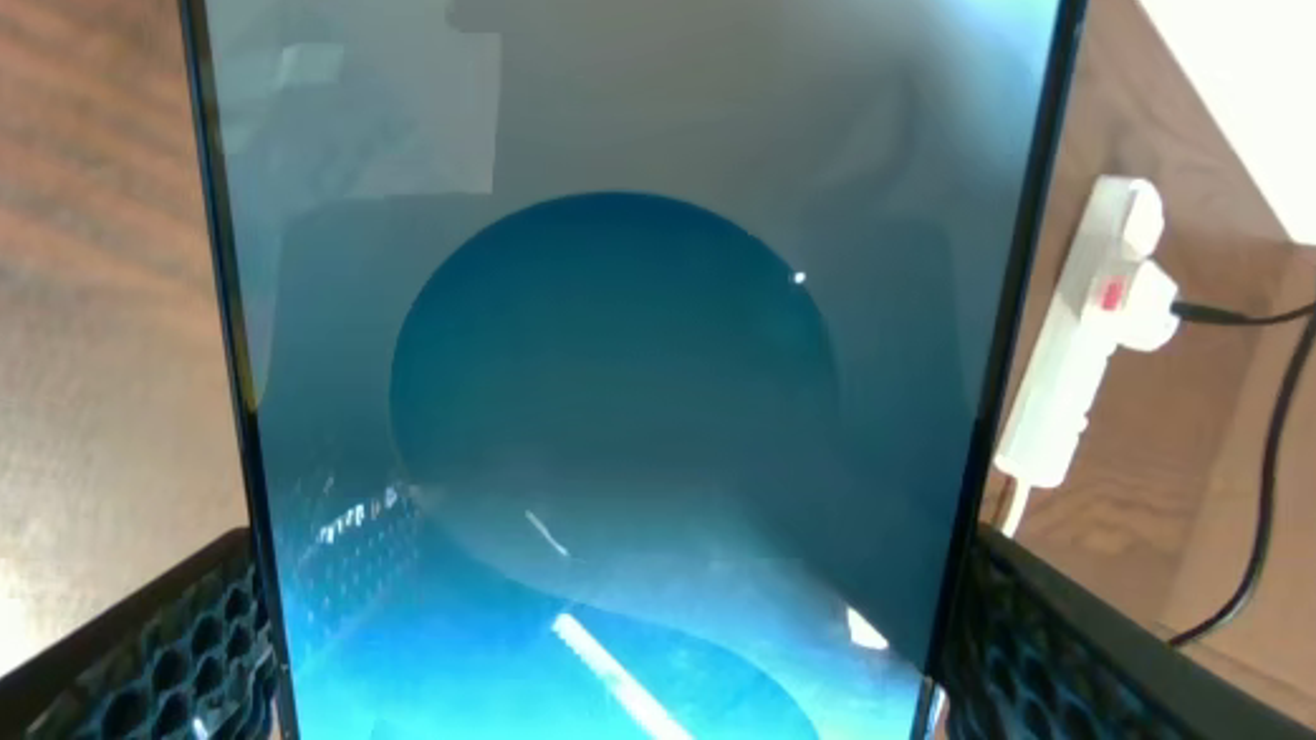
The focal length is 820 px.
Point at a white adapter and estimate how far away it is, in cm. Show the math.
Position in the image: (1117, 289)
Endpoints: (1048, 485), (1158, 192)
Size in the image = √((1158 − 1048)² + (485 − 192)²) = 313 px
Physical size ≈ 20.5 cm
Distance = focal length × physical size ÷ size in the image = 820 × 20.5 ÷ 313 = 53.7 cm
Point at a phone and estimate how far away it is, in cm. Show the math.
Position in the image: (627, 94)
Endpoints: (221, 288), (1019, 300)
Size in the image = √((1019 − 221)² + (300 − 288)²) = 798 px
Physical size ≈ 7.6 cm
Distance = focal length × physical size ÷ size in the image = 820 × 7.6 ÷ 798 = 7.8 cm
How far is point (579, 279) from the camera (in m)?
0.077
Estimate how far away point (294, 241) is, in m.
0.077
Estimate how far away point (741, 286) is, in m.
0.077
